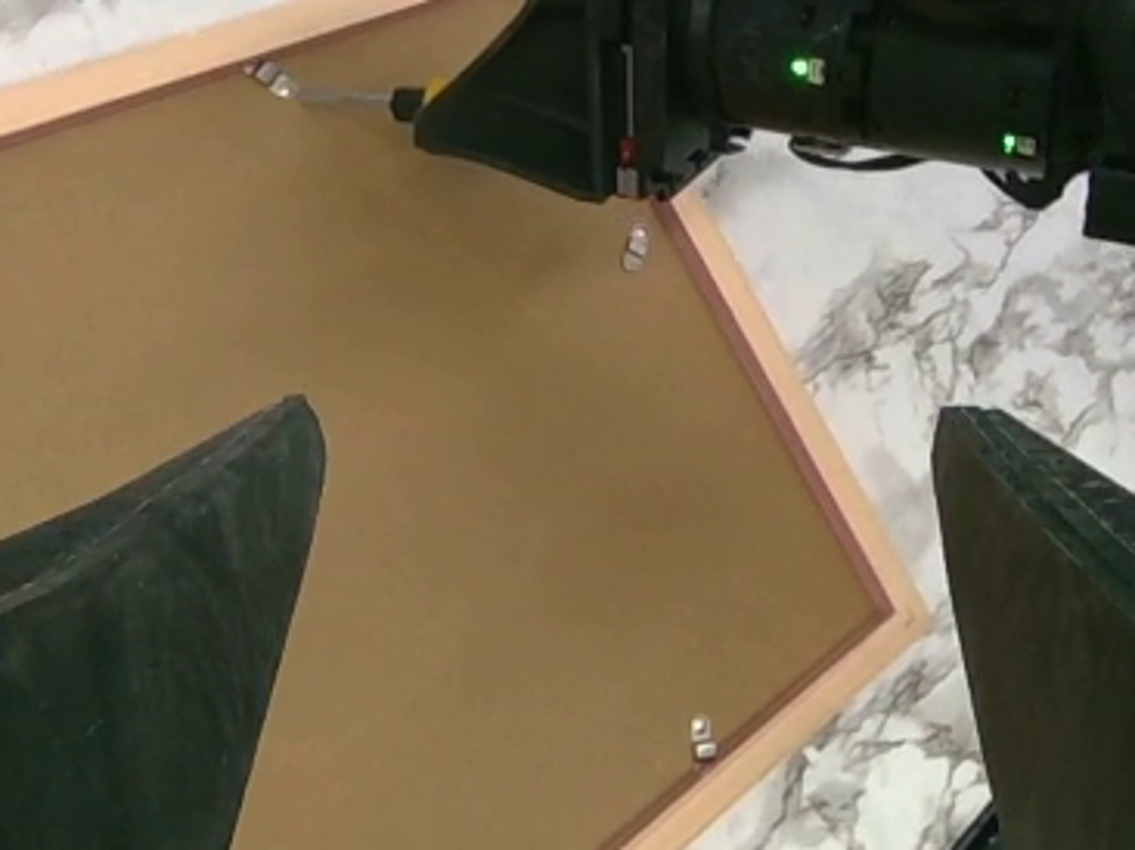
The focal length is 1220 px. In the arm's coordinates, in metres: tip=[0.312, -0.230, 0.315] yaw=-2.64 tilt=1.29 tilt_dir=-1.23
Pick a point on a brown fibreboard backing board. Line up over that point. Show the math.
Brown fibreboard backing board: at (578, 550)
Where the gripper would land: (221, 638)
Offset right in the picture ≈ 0.122 m
Offset up in the picture ≈ 0.037 m
Picture right, in the arm's axes = (cos(yaw), sin(yaw)) = (cos(-2.64), sin(-2.64)) = (-0.877, -0.481)
Picture up, in the arm's axes = (-sin(yaw), cos(yaw)) = (0.481, -0.877)
Move = offset right × picture right + offset up × picture up = 0.122 × (-0.877, -0.481) + 0.037 × (0.481, -0.877) = (-0.089, -0.091) m
Target = tip + move = (0.312, -0.230) + (-0.089, -0.091) = (0.223, -0.321) m
Length of the move = √((-0.089)² + (-0.091)²) = 0.127 m
Lined up before moving (within 0.02 m)? 0.127 ≥ 0.02, so no
